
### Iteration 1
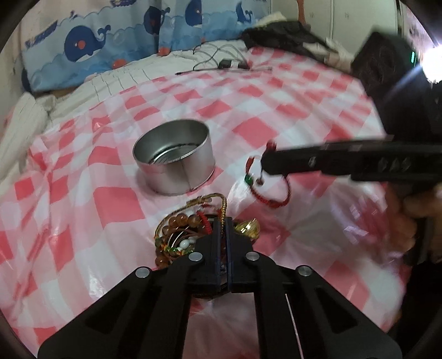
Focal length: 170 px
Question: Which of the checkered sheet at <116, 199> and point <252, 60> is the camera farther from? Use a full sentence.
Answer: As for the checkered sheet at <116, 199> and point <252, 60>, the farther away is point <252, 60>.

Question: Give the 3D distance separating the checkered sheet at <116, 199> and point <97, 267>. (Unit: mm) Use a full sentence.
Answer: The straight-line distance between the checkered sheet at <116, 199> and point <97, 267> is 81 mm.


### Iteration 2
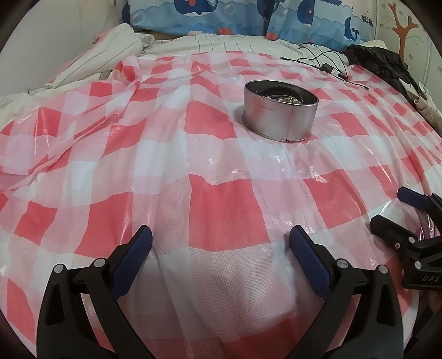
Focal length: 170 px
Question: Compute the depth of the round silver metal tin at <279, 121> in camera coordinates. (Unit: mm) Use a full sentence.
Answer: From the viewpoint of this photo, the round silver metal tin at <279, 121> is 173 mm away.

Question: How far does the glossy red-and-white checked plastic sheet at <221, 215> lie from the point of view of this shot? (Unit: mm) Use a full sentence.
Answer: The glossy red-and-white checked plastic sheet at <221, 215> has a depth from the camera of 116 mm.

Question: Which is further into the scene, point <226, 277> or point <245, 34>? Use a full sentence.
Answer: Looking at point <226, 277> and point <245, 34>, the one further back is point <245, 34>.

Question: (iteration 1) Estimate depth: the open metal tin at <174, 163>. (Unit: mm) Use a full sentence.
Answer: The distance from the camera to the open metal tin at <174, 163> is 167 mm.

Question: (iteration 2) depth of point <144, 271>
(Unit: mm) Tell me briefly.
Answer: The camera's distance to point <144, 271> comes out to 91 mm.

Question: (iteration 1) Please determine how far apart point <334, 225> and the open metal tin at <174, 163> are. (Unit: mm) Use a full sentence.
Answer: A string stretched from point <334, 225> to the open metal tin at <174, 163> would measure 180 mm.

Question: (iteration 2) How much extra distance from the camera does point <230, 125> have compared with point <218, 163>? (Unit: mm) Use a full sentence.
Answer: Along the optical axis, point <230, 125> is offset behind point <218, 163> by 40 mm.

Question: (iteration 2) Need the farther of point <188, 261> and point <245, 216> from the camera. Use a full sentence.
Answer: Of point <188, 261> and point <245, 216>, the one with the larger depth is point <245, 216>.

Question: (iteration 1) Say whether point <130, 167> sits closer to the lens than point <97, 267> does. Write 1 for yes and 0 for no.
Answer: 0

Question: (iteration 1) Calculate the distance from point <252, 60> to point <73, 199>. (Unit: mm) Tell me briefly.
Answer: The straight-line distance between point <252, 60> and point <73, 199> is 815 mm.

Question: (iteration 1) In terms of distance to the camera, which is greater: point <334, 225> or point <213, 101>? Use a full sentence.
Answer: Of point <334, 225> and point <213, 101>, the more distant from the viewpoint is point <213, 101>.

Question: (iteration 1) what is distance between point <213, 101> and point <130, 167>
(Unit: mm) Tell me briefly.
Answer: Point <213, 101> and point <130, 167> sit about 217 mm from each other.

